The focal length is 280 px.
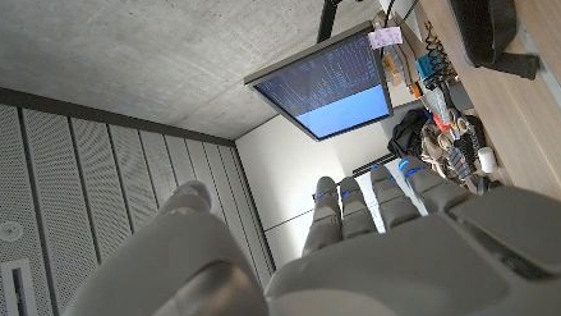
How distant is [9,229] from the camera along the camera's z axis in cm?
118.0

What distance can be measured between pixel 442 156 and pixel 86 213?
175.4cm

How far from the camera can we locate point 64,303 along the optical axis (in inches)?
48.23

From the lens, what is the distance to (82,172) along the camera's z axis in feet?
4.942

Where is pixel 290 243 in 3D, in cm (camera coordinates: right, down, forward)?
(10.4, 71.3, 254.2)

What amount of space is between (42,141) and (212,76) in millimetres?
898

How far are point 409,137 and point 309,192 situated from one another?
46.14 inches

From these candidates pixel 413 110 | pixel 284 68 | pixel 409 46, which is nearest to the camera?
pixel 284 68

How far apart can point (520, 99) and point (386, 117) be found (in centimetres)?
81.0

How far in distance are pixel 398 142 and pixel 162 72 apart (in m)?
1.379

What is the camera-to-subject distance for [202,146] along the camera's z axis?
7.932 ft

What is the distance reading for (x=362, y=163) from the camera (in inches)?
92.05

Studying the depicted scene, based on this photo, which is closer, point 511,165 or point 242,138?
point 511,165

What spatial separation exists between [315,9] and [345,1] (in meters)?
0.177

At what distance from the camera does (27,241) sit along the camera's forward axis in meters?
1.212

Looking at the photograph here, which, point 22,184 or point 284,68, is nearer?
point 284,68

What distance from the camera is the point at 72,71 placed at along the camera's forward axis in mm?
1428

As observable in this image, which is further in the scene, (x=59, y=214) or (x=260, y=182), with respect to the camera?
(x=260, y=182)

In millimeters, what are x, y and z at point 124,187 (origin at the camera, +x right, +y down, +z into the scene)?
(-866, 154, 1668)

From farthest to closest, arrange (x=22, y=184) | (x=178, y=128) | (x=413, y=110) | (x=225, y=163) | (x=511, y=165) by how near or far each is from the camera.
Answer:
(x=225, y=163)
(x=178, y=128)
(x=413, y=110)
(x=22, y=184)
(x=511, y=165)

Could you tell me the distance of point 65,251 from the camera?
1.307 metres

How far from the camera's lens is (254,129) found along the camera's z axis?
281.2 centimetres

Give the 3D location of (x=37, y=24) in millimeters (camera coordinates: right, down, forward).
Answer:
(-916, -464, 1170)
